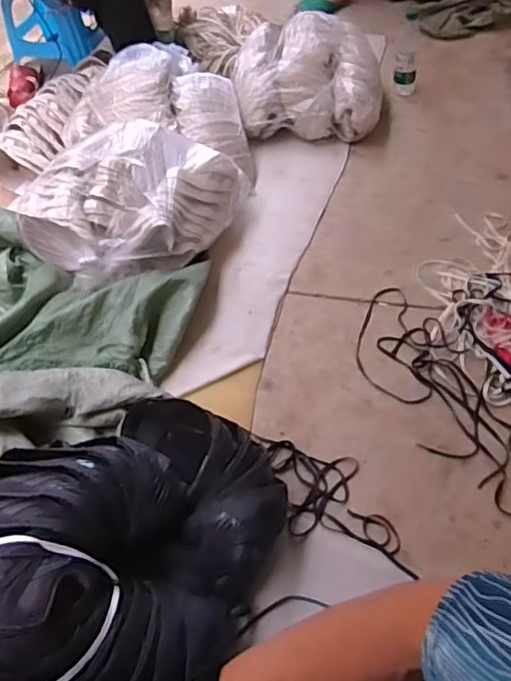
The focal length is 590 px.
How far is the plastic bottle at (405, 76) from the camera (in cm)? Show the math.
Edge pixels: (404, 52), (404, 96)
Real size ≈ 12.7 cm
Size in the image = 96 − 52 = 44 px
Distance = focal length × real size / size in the image = 590 × 12.7 / 44 = 170.3 cm
